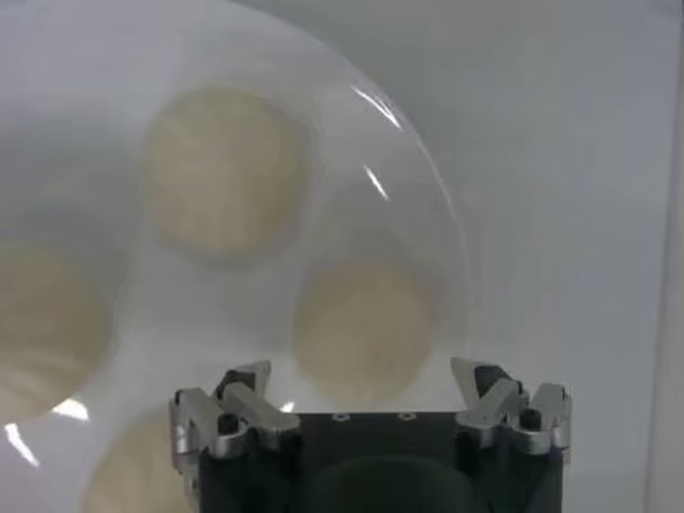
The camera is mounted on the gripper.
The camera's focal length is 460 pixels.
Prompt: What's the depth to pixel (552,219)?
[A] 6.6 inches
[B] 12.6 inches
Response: B

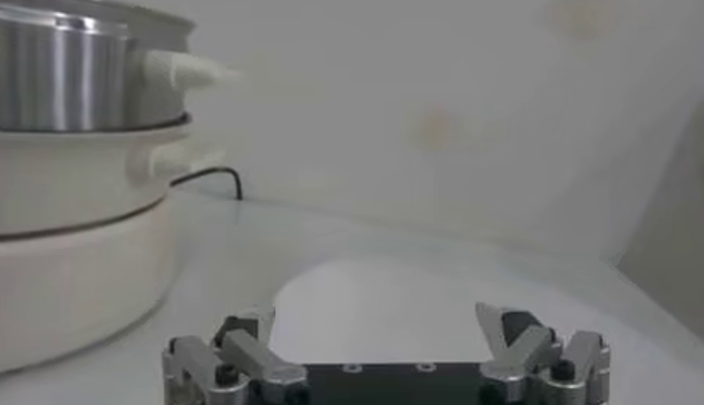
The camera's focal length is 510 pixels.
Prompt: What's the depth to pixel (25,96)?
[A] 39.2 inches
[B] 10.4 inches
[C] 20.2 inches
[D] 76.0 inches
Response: B

